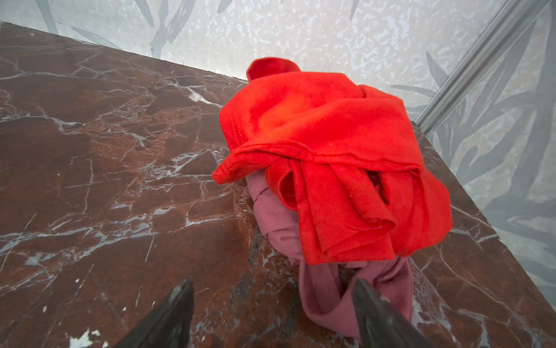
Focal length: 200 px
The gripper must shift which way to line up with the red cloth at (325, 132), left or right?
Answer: Right, I think.
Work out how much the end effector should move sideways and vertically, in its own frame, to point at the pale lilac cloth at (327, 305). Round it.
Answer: It's 2 in right and 2 in down.
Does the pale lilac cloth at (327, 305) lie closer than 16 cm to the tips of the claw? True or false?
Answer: True.
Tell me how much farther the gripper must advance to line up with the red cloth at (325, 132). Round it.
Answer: About 3 in along the axis.
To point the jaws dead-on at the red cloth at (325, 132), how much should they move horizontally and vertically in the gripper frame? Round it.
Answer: You'd move 2 in right and 2 in up.
